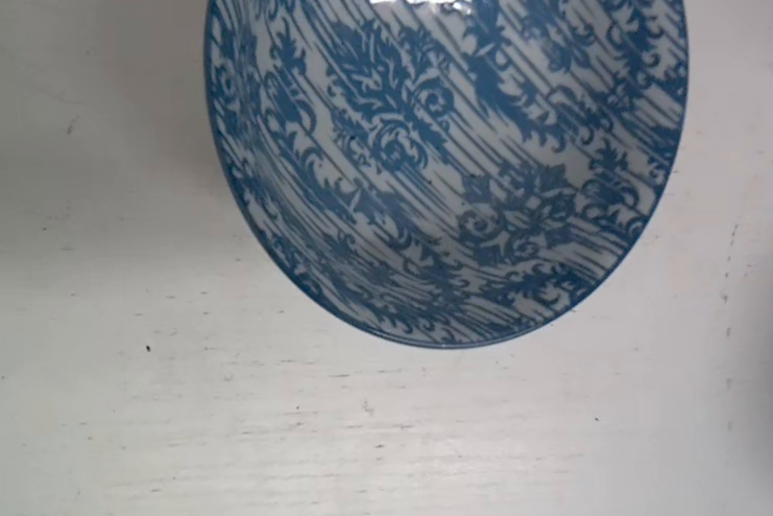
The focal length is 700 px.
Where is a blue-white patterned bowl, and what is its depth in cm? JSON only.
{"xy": [443, 26], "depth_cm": 20.4}
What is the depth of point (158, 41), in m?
0.195
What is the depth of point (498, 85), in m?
0.208
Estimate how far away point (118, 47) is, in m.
0.193
